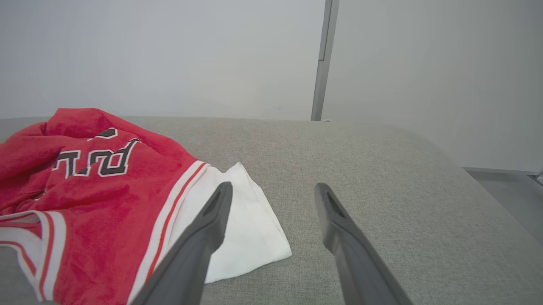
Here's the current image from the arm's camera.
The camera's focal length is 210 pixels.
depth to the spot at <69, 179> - 20.6 cm
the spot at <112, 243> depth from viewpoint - 18.2 cm
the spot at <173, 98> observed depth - 61.6 cm
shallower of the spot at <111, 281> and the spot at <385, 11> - The spot at <111, 281>
